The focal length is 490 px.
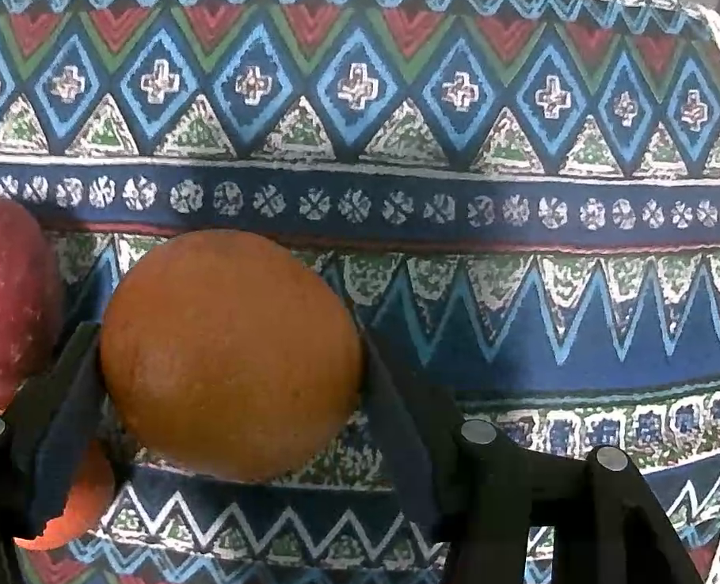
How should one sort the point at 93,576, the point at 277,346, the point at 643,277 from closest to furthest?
the point at 277,346, the point at 93,576, the point at 643,277

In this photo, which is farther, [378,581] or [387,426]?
[378,581]

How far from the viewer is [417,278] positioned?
160mm

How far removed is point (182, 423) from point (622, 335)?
0.148m

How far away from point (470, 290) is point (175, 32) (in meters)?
0.137

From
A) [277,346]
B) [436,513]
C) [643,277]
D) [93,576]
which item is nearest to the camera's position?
[436,513]

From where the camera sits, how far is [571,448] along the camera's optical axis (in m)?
0.155

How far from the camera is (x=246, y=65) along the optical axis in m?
0.154

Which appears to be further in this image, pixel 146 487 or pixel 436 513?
pixel 146 487

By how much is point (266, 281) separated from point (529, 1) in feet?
0.487

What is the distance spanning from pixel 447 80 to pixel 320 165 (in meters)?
0.056

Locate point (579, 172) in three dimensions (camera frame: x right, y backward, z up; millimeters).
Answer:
(83, -165, 39)

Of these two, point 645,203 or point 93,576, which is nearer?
point 93,576

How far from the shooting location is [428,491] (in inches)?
3.05

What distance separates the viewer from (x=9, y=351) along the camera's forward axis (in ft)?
0.329

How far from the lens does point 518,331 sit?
0.161 m

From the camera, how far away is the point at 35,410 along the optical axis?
74mm

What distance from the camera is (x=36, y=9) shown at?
0.437 feet

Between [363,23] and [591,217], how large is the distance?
0.353 feet

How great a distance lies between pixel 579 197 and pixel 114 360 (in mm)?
158

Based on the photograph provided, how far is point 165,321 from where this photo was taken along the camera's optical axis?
0.092 m

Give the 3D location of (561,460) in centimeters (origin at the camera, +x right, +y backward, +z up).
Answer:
(4.0, -8.5, -3.3)

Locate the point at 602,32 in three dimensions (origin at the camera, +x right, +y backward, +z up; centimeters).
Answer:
(10.4, -15.8, 9.4)
